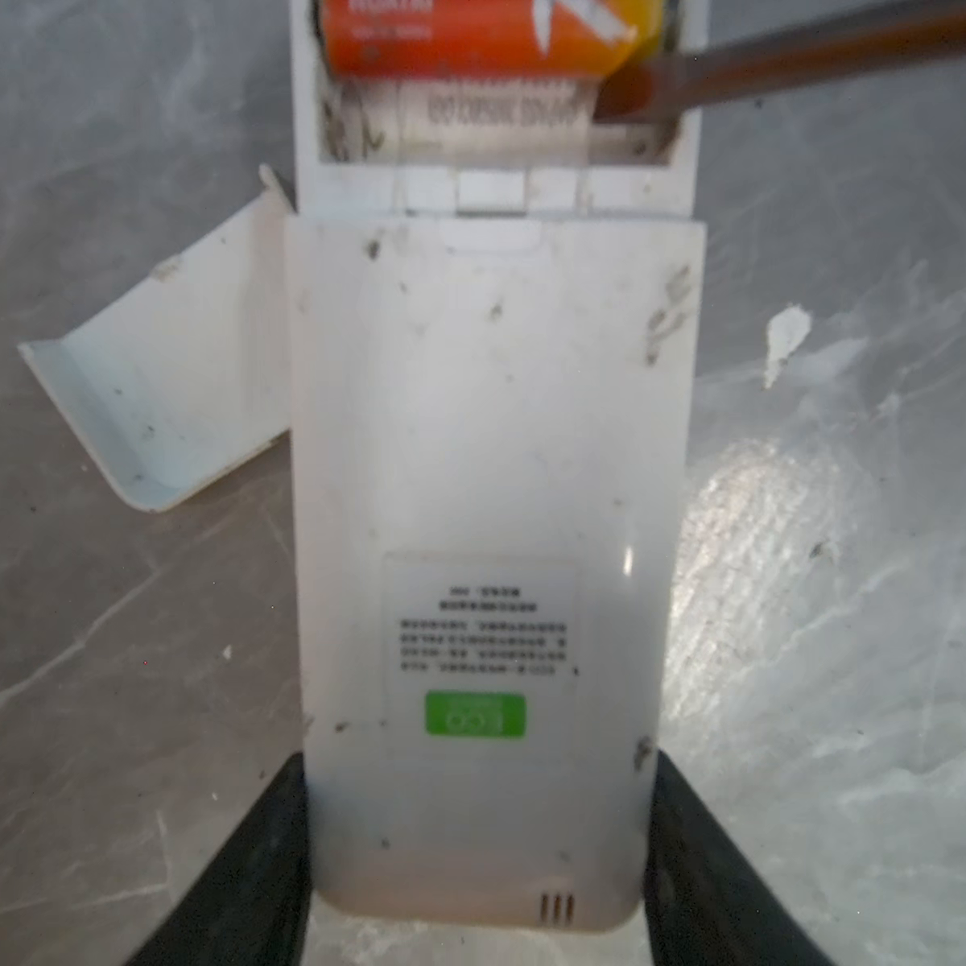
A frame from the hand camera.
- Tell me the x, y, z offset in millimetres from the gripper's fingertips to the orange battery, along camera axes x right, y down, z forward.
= (1, -101, -27)
